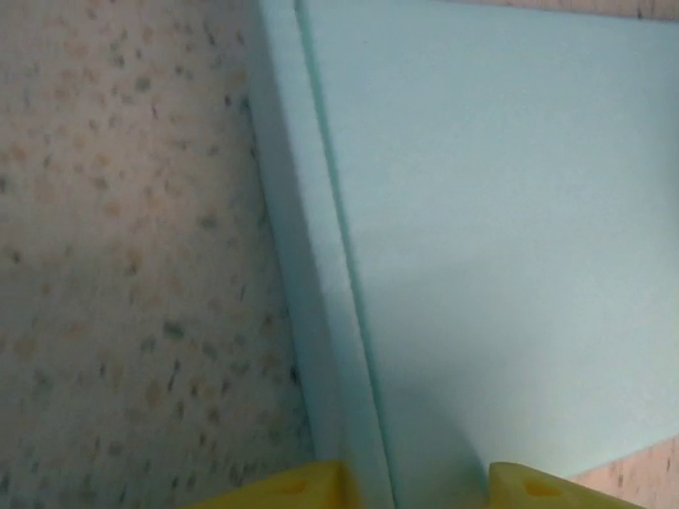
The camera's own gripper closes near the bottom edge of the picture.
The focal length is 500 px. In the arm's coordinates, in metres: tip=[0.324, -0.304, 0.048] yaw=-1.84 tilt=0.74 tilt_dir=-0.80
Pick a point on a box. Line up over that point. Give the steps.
Box: pixel (550, 244)
Spot straight below the gripper: (415, 487)
Error right in the picture ≈ 0.030 m
Error up in the picture ≈ 0.050 m
Picture right, in the arm's axes = (cos(yaw), sin(yaw)) = (cos(-1.84), sin(-1.84)) = (-0.266, -0.964)
Picture up, in the arm's axes = (-sin(yaw), cos(yaw)) = (0.964, -0.266)
Move = error right × picture right + error up × picture up = 0.030 × (-0.266, -0.964) + 0.050 × (0.964, -0.266) = (0.040, -0.042) m
Goal = tip + move = (0.324, -0.304) + (0.040, -0.042) = (0.364, -0.346) m
Length of the move = √(0.040² + (-0.042)²) = 0.058 m
Already lined up (within 0.02 m)? 0.058 ≥ 0.02, so no
